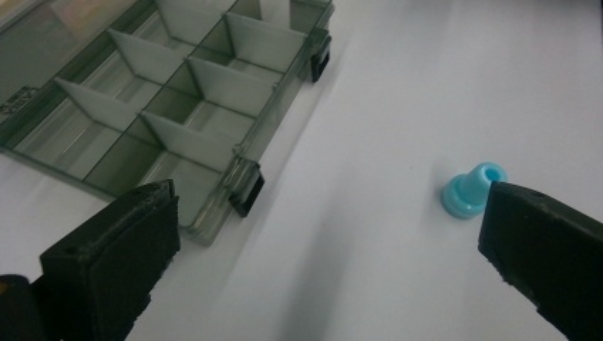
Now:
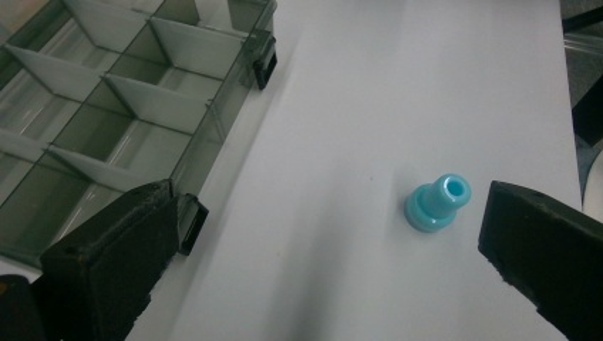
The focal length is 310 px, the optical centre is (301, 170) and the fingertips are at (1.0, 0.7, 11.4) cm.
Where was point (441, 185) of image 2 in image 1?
[478, 172]
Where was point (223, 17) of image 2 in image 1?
[283, 18]
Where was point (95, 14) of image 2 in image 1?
[177, 8]
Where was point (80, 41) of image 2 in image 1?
[158, 32]
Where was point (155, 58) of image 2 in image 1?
[223, 50]
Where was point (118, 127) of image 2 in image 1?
[189, 105]
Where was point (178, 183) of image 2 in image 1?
[245, 151]
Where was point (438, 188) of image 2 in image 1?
[475, 175]
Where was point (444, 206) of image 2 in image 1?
[480, 193]
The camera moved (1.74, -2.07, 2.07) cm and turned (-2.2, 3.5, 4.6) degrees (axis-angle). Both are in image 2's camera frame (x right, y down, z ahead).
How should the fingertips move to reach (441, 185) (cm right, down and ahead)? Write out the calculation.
In image 1: (478, 172)
Lens distortion: small
Corrected for the turn = (478, 172) rotated by (2.2, -3.5, -4.6) degrees = (453, 147)
Shift in y = 147 - 185 = -38 px
Pixels from centre = 147 - 170 = -23 px
Depth = (focal length * move down - pixels from centre * move ahead) / shift = (310 * (-2.07) - (-23) * 2.07) / (-38) = (-641.7 - (-47.61)) / (-38) = -594.09 / (-38) = 15.6 cm
Right of the camera = (x - centre x) * depth / focal length = (441 - 301) * 15.6 / 310 = 7.0 cm
Down from the camera = (y - centre y) * depth / focal length = (185 - 170) * 15.6 / 310 = 0.8 cm
Offset = (right, down, depth) - fingertips = (7.0, 0.8, 15.6) - (1.0, 0.7, 11.4) = (6.0, 0.1, 4.2) cm
Between the fingers? no
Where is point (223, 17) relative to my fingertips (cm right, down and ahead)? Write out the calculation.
In image 1: (283, 18)
Lens distortion: small
Corrected for the turn = (283, 18) rotated by (2.2, -3.5, -4.6) degrees = (250, 5)
Shift in x = 250 - 223 = 27 px
Pixels from centre = 250 - 301 = -51 px
Depth = (focal length * move right - pixels from centre * move ahead) / shift = (310 * 1.74 - (-51) * 2.07) / 27 = (539.4 - (-105.57)) / 27 = 644.97 / 27 = 23.9 cm
Right of the camera = (x - centre x) * depth / focal length = (223 - 301) * 23.9 / 310 = -6.0 cm
Down from the camera = (y - centre y) * depth / focal length = (17 - 170) * 23.9 / 310 = -11.8 cm
Offset = (right, down, depth) - fingertips = (-6.0, -11.8, 23.9) - (1.0, 0.7, 11.4) = (-7.0, -12.5, 12.5) cm
Between the fingers? no
